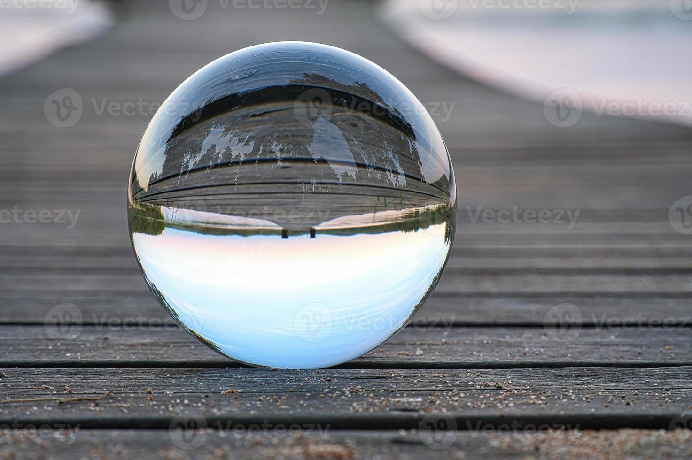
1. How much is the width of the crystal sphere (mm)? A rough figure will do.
79 mm.
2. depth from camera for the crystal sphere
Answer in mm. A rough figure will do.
244 mm.
